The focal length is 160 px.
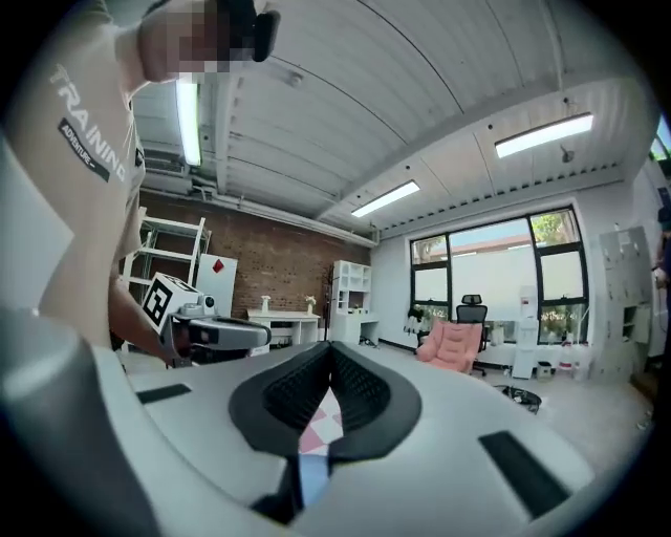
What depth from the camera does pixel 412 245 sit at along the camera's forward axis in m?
3.80

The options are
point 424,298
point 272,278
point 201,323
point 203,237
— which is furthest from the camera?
point 424,298

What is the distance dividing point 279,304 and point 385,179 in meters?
2.96

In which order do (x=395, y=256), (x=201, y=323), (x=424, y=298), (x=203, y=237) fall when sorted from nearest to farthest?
(x=201, y=323) < (x=203, y=237) < (x=424, y=298) < (x=395, y=256)

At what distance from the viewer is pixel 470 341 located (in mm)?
1413

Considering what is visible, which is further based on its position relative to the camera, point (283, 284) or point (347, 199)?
point (283, 284)

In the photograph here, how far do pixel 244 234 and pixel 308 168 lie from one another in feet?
5.59

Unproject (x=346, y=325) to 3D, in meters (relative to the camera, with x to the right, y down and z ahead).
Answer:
(0.269, 1.264, 3.073)

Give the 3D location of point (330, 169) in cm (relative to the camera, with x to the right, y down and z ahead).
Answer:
(-3.7, -140.4, 213.5)

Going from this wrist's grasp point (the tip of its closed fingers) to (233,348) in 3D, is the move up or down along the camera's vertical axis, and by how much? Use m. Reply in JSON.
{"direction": "down", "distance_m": 0.060}

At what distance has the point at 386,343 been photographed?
3.56 m

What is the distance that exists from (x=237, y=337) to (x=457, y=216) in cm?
371.1

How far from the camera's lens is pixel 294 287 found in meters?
3.21

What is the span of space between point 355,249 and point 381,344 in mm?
2570

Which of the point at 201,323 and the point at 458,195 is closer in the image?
the point at 201,323

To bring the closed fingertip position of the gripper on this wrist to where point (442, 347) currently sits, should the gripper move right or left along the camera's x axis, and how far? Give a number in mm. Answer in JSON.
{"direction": "right", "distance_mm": 1419}

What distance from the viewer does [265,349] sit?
2.24m

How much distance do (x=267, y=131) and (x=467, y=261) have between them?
4.06 metres

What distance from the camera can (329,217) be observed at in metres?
3.72

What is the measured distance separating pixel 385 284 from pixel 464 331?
2.47 meters

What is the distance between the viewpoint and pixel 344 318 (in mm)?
3144

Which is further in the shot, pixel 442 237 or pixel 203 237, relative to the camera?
pixel 442 237

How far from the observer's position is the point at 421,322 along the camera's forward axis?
320.0 cm

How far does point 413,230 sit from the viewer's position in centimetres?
344.0

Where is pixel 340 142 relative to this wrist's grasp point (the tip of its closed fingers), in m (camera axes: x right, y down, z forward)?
(0.092, -1.541, 1.538)

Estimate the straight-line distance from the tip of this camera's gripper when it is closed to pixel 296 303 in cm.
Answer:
328.2

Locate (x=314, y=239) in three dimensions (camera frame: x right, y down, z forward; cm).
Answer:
(-44.9, -56.0, 360.8)
